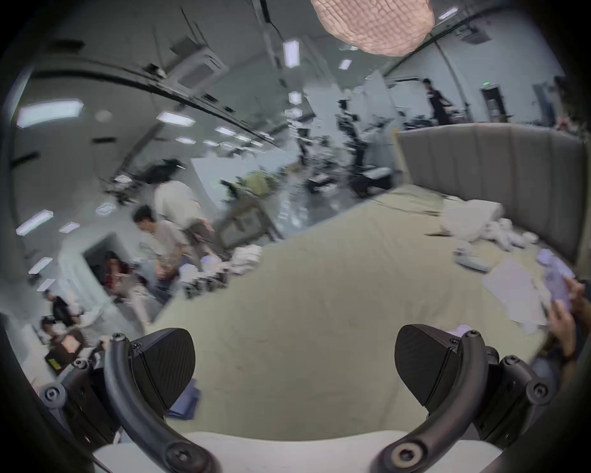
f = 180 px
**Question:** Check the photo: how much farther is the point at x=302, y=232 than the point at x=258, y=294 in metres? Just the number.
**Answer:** 0.39

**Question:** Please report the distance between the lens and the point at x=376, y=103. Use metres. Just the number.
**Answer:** 2.37

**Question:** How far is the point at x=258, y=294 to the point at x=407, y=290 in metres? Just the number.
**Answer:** 0.58

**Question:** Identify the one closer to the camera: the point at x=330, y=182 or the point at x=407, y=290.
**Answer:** point at x=407, y=290

